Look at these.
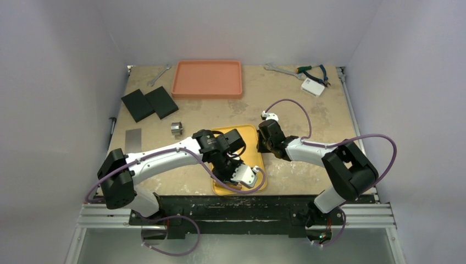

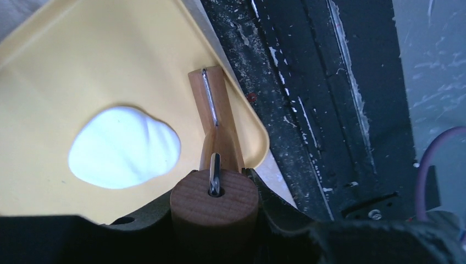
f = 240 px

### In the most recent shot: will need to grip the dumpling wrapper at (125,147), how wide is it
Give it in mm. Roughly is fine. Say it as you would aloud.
ninety-three millimetres

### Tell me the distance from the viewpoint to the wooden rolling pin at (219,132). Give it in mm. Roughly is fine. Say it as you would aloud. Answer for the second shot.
one hundred eighty-eight millimetres

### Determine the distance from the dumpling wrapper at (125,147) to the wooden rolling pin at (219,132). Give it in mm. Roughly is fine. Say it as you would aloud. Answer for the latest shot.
one hundred fifteen millimetres

